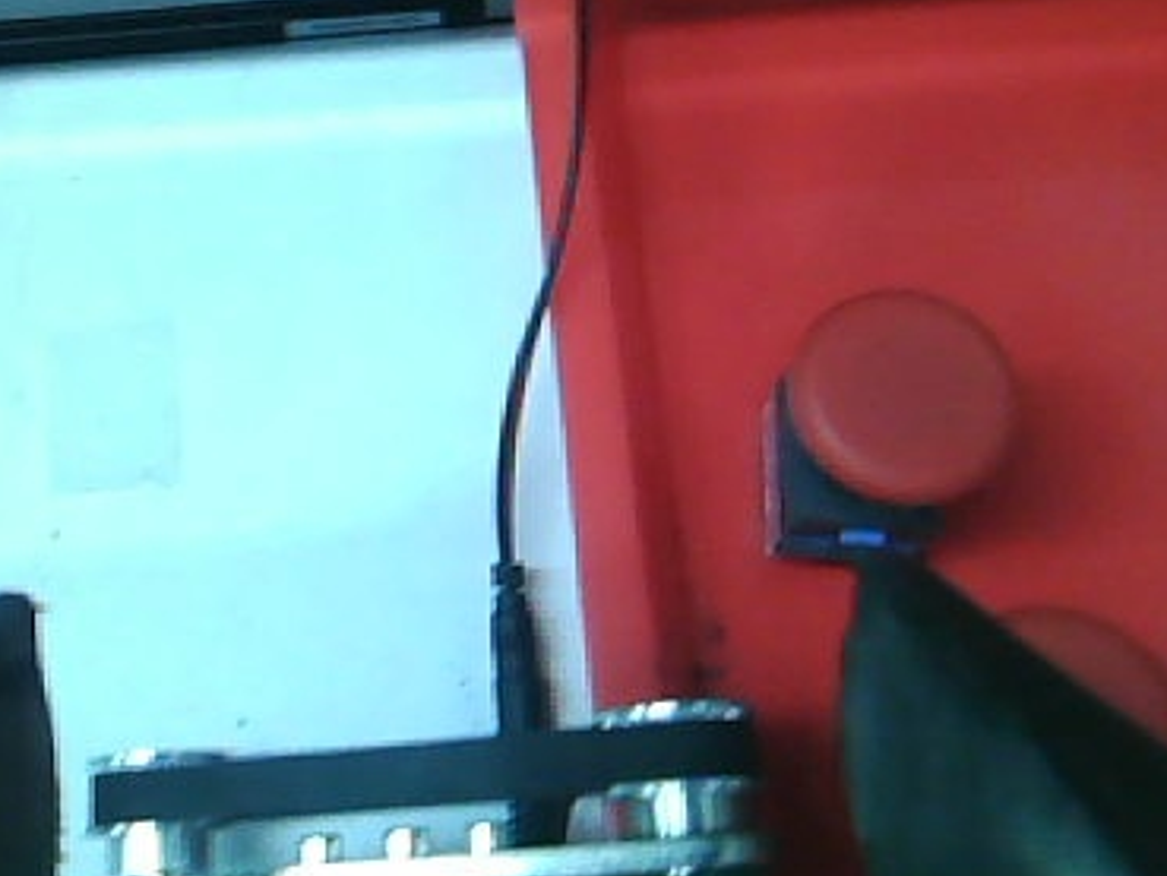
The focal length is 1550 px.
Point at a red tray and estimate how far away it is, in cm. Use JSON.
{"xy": [1140, 124], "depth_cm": 35.8}
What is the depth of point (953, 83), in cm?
36.4
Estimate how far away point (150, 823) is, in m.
0.270
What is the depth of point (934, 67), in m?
0.366
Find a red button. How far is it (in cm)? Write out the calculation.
Location: (899, 387)
Endpoints: (789, 398), (1013, 398)
Size in pixels = 1013 - 789 = 224 px
True size ~ 3.7 cm
Distance from the camera = focal length * true size / size in pixels = 1550 * 3.7 / 224 = 25.6 cm
